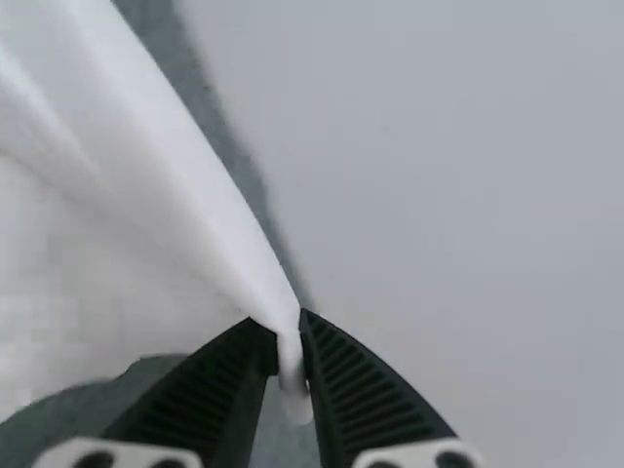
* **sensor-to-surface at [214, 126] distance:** 32.1 centimeters
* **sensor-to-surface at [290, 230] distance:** 40.0 centimeters
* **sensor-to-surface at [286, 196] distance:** 37.8 centimeters
